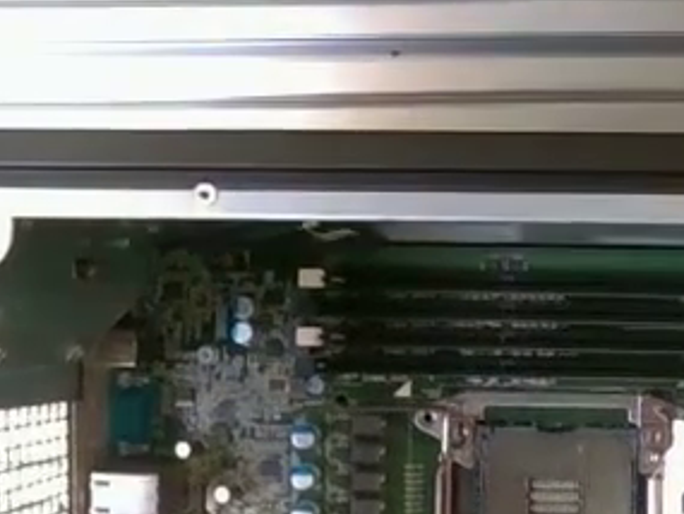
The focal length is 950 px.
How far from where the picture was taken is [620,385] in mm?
333

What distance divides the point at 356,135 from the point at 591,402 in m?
0.173

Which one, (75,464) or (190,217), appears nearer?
(190,217)

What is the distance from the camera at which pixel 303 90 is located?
388 millimetres

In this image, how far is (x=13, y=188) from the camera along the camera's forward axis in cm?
21.8

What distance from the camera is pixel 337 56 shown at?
1.268ft

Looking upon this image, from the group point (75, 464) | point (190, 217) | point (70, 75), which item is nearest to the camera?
point (190, 217)

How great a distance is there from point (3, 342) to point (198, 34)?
182mm

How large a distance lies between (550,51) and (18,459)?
9.37 inches

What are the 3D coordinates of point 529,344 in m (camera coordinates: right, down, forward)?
(0.068, 0.031, 0.339)

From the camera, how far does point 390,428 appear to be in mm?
347

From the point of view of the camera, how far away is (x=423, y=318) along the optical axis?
0.347 m

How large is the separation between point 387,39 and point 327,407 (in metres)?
0.145

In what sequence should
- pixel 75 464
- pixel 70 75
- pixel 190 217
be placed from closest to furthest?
pixel 190 217 → pixel 75 464 → pixel 70 75

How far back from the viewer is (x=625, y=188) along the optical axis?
194mm

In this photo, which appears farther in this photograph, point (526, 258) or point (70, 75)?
point (70, 75)

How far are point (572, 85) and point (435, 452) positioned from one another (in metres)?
0.150

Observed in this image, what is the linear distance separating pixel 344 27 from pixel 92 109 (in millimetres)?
105

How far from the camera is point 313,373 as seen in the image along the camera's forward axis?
1.160 ft

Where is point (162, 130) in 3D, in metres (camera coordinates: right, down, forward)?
(-0.037, -0.026, 0.213)

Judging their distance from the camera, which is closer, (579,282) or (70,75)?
(579,282)

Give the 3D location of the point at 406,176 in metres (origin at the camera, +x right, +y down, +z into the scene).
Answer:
(0.014, -0.017, 0.203)

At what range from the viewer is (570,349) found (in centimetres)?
33.7
